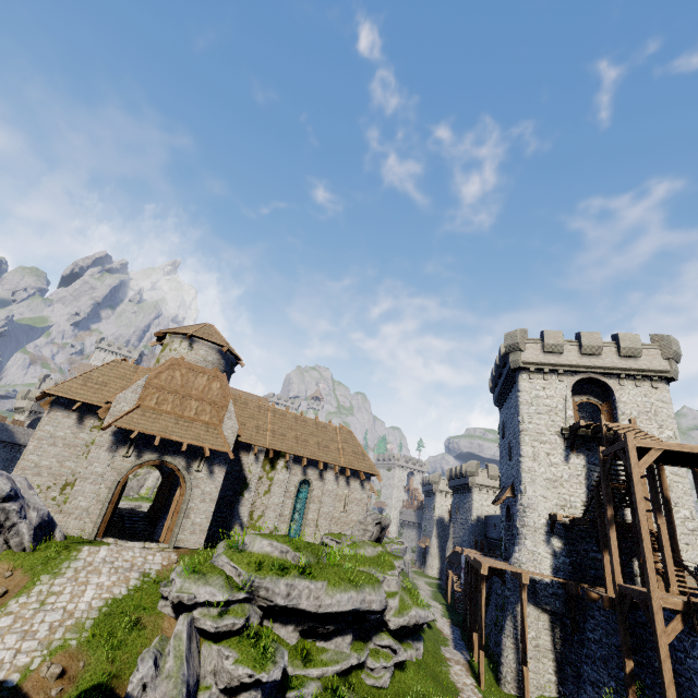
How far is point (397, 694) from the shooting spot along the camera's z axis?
15.6 metres

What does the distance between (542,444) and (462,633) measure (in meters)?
17.4

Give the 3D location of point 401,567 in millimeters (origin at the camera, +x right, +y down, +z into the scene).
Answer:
(3292, 13608, 21719)

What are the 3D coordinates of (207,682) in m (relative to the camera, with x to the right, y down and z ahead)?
(-4.51, 10.64, 11.14)

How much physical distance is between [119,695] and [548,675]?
21.1m

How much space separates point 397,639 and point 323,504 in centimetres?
875

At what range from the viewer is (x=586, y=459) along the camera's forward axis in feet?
79.0

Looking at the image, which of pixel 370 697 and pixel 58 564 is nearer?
pixel 58 564

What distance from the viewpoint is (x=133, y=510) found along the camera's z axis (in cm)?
2791

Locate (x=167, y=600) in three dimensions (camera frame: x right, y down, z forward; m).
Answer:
(-6.45, 8.93, 12.40)

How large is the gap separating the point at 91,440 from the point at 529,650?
2682 cm

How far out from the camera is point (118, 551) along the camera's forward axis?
14805 millimetres

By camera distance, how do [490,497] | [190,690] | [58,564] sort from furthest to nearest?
1. [490,497]
2. [58,564]
3. [190,690]

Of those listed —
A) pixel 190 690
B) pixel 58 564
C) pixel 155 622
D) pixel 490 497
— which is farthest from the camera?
pixel 490 497

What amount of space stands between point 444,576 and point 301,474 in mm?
41313

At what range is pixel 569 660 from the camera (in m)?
18.5

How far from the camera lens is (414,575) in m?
58.7

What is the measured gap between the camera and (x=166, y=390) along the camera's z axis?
62.0 ft

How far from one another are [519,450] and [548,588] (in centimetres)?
833

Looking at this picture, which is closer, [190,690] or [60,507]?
[190,690]

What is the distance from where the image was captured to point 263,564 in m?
14.2

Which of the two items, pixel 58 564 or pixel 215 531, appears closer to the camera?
pixel 58 564

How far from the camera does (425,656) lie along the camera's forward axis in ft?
66.6
